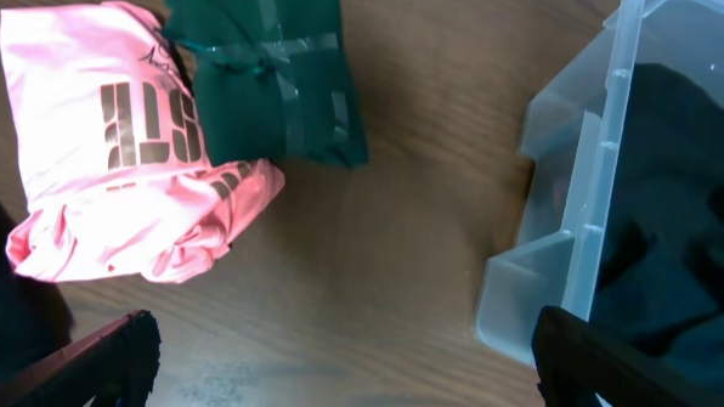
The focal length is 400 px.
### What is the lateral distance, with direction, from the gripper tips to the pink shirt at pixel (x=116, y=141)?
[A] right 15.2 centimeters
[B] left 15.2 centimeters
B

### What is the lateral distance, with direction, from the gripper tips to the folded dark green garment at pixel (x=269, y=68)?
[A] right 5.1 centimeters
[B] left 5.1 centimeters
B

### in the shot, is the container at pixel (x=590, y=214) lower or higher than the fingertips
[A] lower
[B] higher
B

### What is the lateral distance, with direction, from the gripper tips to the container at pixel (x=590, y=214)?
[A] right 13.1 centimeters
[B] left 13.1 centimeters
A

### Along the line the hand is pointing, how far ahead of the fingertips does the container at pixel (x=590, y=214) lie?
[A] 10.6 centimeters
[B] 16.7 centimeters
A

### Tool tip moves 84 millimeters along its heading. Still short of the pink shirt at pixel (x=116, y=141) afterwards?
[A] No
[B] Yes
B

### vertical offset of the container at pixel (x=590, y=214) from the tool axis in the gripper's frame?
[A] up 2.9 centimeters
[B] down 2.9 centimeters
B

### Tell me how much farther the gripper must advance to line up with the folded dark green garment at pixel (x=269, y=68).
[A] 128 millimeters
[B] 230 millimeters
B

